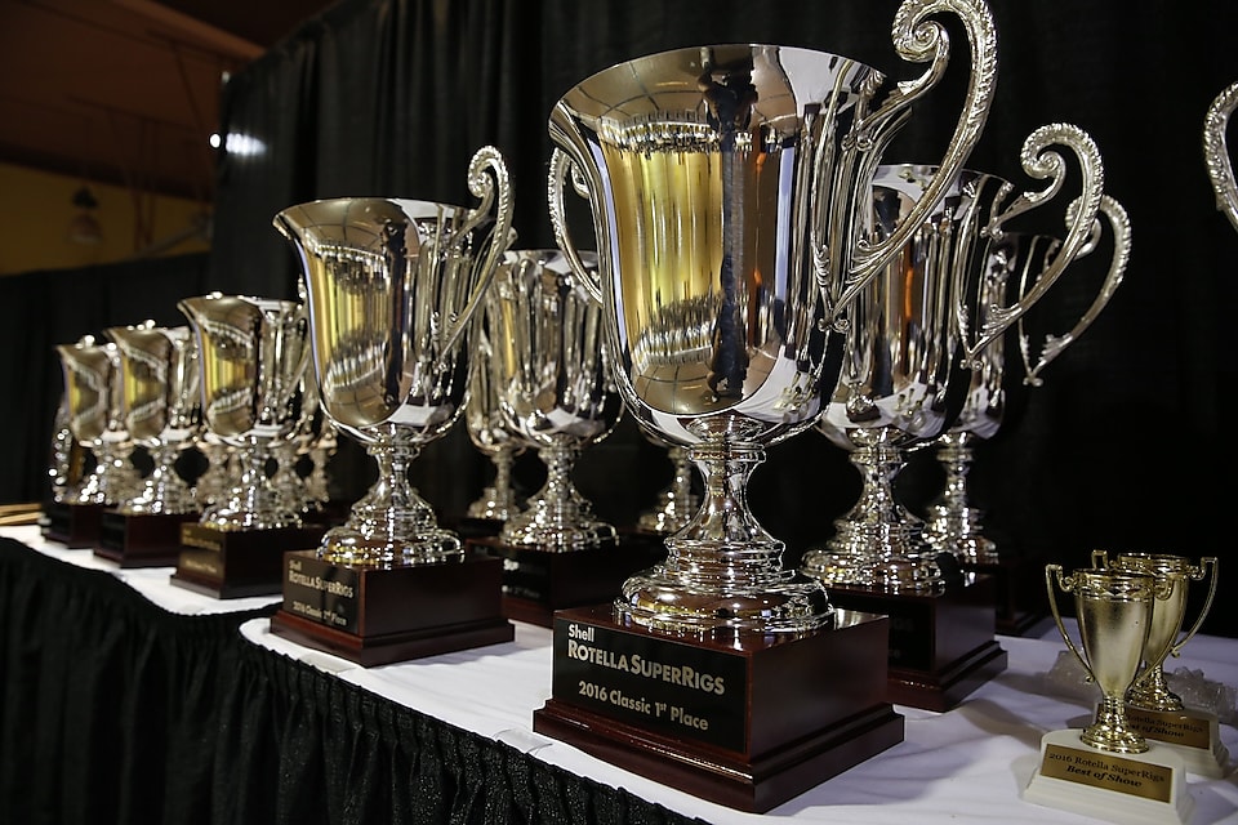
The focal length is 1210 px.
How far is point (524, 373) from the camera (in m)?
1.25
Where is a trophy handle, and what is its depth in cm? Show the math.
Location: (1032, 200)
Edges: (978, 362), (1083, 133)
Size in the image = sqrt((1083 - 978)^2 + (362 - 133)^2) = 252 px
Actual size: about 20.0 cm
Distance = focal length * actual size / size in the image = 1210 * 20.0 / 252 = 96.0 cm
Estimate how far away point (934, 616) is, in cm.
88.1
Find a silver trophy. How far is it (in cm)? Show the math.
Location: (740, 275)
Edges: (684, 630), (771, 48)
Size in the image = sqrt((771 - 684)^2 + (630 - 48)^2) = 588 px
Actual size: about 37.1 cm
Distance = focal length * actual size / size in the image = 1210 * 37.1 / 588 = 76.3 cm
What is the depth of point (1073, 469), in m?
1.32
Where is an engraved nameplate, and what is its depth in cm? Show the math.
Location: (1108, 772)
Edges: (1043, 758), (1172, 786)
Size in the image = sqrt((1172 - 1043)^2 + (786 - 758)^2) = 132 px
Actual size: about 7.5 cm
Distance = focal length * actual size / size in the image = 1210 * 7.5 / 132 = 68.8 cm
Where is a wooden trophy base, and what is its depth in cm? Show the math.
Location: (721, 704)
Edges: (551, 694), (902, 717)
Size in the image = sqrt((902 - 551)^2 + (717 - 694)^2) = 352 px
Actual size: about 21.4 cm
Distance = focal length * actual size / size in the image = 1210 * 21.4 / 352 = 73.6 cm
